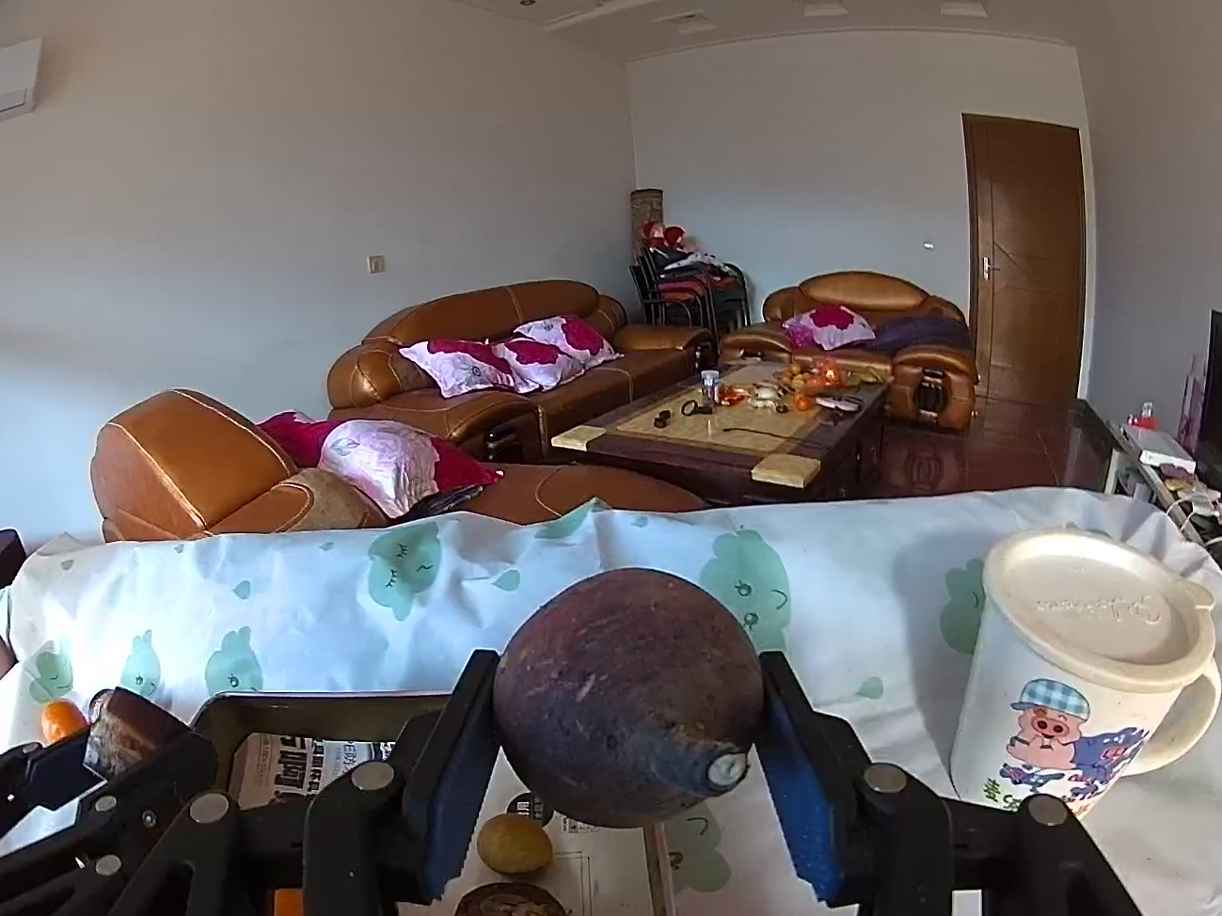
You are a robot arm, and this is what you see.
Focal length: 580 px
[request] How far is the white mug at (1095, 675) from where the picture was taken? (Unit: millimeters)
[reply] 120 millimeters
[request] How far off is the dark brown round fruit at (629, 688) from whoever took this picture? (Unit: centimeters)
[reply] 8.9 centimeters
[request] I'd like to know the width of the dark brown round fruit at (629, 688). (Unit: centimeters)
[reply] 4.8 centimeters
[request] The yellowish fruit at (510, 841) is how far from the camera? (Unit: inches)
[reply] 6.9 inches
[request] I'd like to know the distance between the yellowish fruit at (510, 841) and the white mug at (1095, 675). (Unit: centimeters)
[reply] 19.5 centimeters
